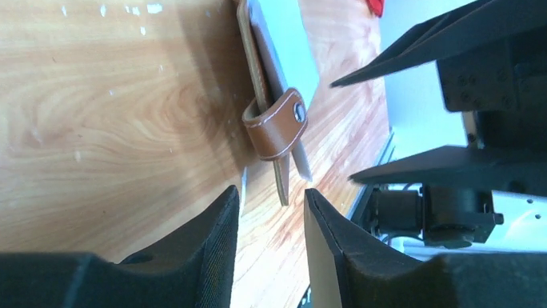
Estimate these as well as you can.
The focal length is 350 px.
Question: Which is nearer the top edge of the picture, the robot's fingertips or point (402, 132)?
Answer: point (402, 132)

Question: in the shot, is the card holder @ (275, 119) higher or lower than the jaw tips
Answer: higher

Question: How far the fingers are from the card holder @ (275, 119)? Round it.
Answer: 0.03m

